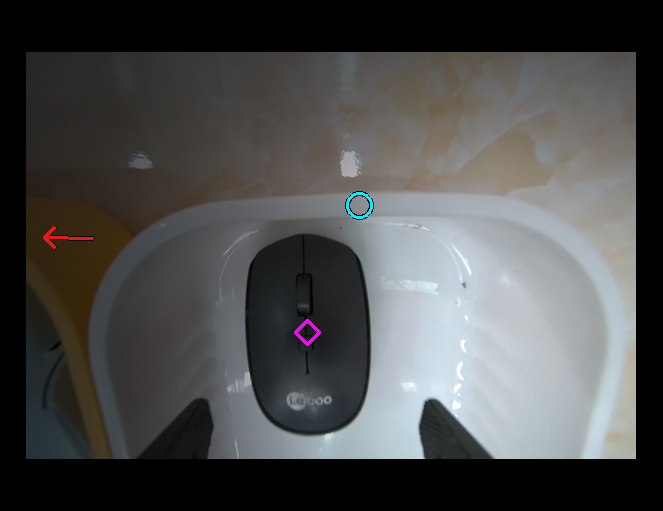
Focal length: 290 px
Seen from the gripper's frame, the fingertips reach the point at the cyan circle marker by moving 1 cm right, 7 cm up and 1 cm forward.
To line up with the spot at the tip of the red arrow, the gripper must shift left.
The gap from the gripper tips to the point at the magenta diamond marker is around 4 cm.
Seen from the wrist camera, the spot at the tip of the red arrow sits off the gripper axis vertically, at 5 cm up.
